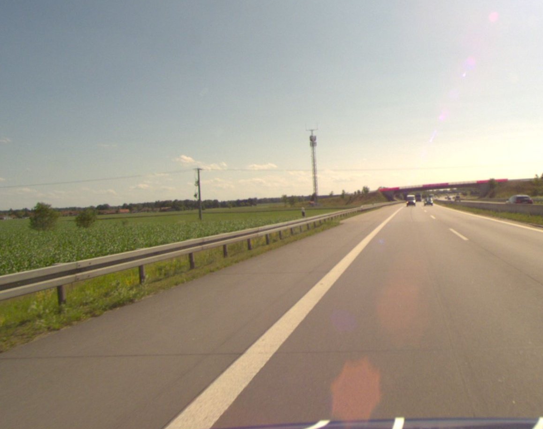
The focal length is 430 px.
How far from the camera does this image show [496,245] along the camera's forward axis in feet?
41.5

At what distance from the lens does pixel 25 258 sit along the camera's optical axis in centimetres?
3513

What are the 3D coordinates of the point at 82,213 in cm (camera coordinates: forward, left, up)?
(9401, 3266, 43)

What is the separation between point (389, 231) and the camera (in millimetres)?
20645

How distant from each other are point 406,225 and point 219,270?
16.1m

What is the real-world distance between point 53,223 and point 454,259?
9079cm

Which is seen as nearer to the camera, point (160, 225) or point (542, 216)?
point (542, 216)

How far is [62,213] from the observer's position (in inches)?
3692

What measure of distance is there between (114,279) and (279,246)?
8362mm

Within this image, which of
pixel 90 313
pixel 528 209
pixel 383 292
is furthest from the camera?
pixel 528 209

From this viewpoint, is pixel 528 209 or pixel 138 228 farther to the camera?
pixel 138 228

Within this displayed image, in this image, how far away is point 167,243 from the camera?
41.8m

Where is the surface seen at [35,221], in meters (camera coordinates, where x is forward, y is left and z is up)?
(92.15, 39.07, -1.05)

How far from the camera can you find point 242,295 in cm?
830

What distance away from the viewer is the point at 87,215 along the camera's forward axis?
9287 cm

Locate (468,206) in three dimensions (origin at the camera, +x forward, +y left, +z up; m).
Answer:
(52.00, -25.95, 1.04)

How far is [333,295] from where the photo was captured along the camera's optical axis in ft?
24.6

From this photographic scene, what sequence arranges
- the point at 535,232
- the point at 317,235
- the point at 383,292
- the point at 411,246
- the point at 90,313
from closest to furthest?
the point at 383,292 < the point at 90,313 < the point at 411,246 < the point at 535,232 < the point at 317,235

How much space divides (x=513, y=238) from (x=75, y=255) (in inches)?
1071

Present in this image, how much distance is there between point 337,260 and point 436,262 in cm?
283

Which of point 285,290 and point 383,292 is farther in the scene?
point 285,290

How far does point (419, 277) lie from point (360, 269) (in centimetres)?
185

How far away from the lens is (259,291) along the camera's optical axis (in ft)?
28.1
